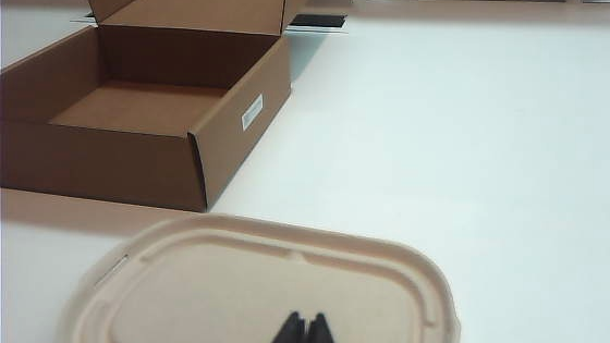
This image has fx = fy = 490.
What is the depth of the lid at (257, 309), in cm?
26.4
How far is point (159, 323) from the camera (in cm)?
26.7
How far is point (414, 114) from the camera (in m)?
0.454
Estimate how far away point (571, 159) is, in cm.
39.0
